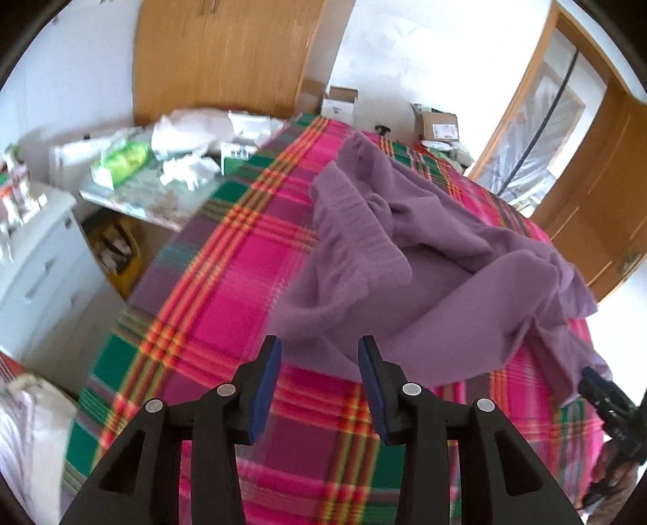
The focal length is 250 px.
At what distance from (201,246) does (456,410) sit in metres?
0.21

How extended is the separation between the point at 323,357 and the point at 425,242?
0.15 meters

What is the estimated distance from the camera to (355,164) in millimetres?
256

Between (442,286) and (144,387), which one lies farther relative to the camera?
(442,286)

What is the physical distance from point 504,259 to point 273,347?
0.24 meters

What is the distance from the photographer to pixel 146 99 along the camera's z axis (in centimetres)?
69.3

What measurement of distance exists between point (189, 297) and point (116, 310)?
2.392 ft

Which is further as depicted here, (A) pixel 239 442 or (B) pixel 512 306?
(B) pixel 512 306

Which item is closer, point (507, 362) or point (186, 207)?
point (507, 362)

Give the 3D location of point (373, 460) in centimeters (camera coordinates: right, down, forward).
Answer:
(3.4, 12.0, 12.9)

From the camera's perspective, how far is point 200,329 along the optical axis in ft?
0.51

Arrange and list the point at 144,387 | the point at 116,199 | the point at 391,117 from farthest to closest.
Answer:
the point at 391,117, the point at 116,199, the point at 144,387

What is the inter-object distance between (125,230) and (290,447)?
995mm

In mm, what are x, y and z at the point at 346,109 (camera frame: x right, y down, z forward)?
(125, -848, 1047)

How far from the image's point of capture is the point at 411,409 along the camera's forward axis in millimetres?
68

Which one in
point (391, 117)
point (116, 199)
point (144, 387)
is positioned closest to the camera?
point (144, 387)

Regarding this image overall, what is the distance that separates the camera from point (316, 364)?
0.502 feet

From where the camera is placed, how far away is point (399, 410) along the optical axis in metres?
0.07

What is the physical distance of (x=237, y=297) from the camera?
178 millimetres

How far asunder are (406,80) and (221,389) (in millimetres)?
1451

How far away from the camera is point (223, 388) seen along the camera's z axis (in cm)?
7.5

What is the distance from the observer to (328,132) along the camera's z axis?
422 mm

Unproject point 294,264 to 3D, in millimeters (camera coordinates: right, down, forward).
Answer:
(-23, -11, 209)
